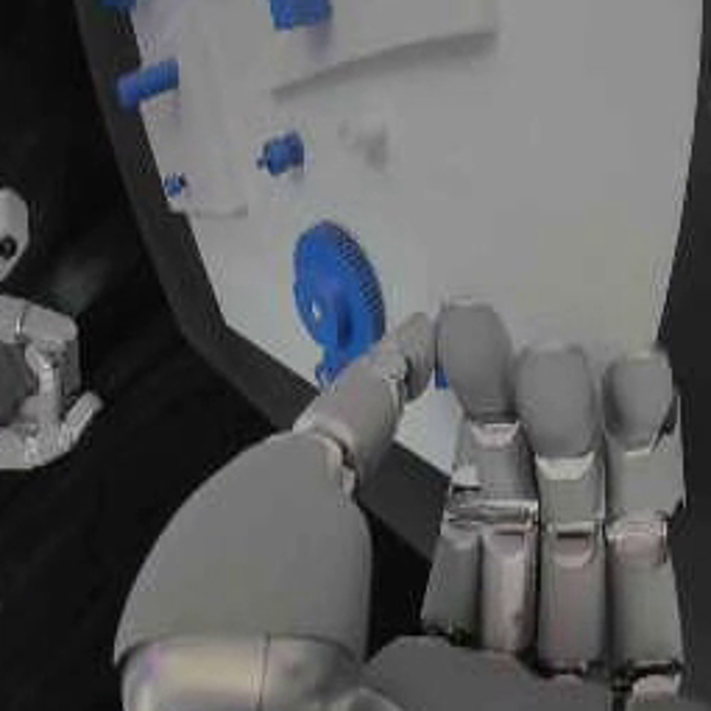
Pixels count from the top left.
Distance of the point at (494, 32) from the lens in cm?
8.7 centimetres.

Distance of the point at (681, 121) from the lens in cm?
6.2 centimetres.

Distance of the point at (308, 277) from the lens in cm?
18.9 centimetres.

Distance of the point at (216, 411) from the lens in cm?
98.6 centimetres.

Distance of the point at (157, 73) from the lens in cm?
19.7 centimetres.

